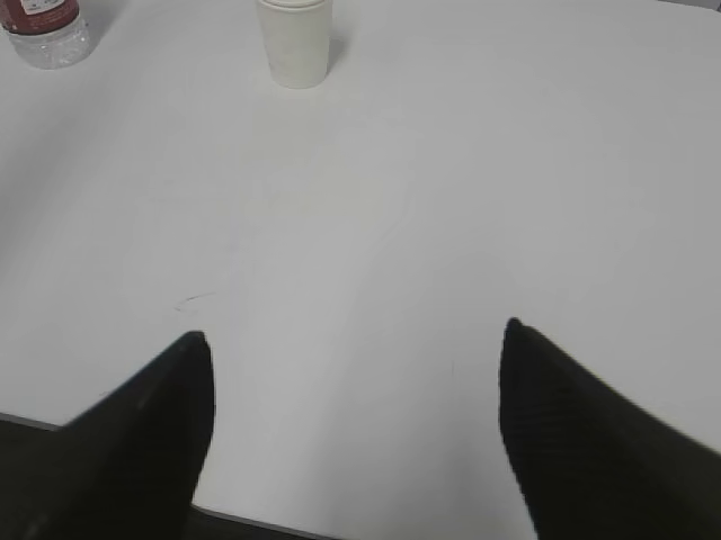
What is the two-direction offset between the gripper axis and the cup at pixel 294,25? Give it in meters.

Left 0.042 m, up 0.053 m.

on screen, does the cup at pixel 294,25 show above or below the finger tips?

Above.

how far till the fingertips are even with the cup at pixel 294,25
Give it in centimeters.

36.7 cm.

